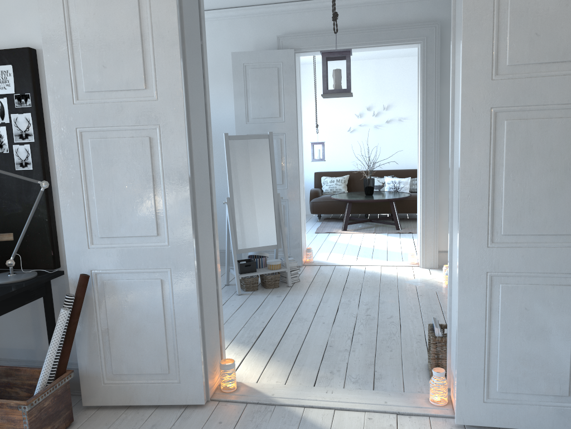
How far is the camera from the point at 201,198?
2.60 meters

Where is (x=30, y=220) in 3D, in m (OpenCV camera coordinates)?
(-1.28, -0.02, 2.49)

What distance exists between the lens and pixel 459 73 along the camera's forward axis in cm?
223

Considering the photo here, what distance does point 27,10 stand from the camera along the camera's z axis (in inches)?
100

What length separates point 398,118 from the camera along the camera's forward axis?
894 centimetres

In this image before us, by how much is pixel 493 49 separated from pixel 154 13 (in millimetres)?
1528

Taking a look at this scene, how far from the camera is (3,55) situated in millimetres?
2555

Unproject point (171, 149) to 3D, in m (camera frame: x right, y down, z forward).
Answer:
(-0.56, -0.36, 2.42)

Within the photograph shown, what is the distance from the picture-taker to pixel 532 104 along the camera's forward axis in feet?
6.78

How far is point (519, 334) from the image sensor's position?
2.23 metres

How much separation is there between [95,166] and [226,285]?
2.67m

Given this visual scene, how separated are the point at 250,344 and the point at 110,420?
3.71ft

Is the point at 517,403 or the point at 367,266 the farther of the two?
the point at 367,266

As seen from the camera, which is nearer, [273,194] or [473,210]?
[473,210]

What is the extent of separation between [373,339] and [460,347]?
1196 millimetres

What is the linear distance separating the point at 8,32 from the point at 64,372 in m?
1.78

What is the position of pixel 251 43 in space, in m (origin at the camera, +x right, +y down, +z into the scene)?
(-0.36, -1.94, 5.34)

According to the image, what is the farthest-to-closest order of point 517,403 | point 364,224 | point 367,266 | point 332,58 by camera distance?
point 364,224, point 367,266, point 332,58, point 517,403

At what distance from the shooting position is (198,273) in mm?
2597

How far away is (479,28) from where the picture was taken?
2059 millimetres

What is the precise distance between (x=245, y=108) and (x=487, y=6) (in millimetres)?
3510

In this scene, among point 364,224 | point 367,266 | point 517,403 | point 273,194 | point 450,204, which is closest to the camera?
point 517,403

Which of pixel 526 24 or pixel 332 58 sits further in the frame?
pixel 332 58
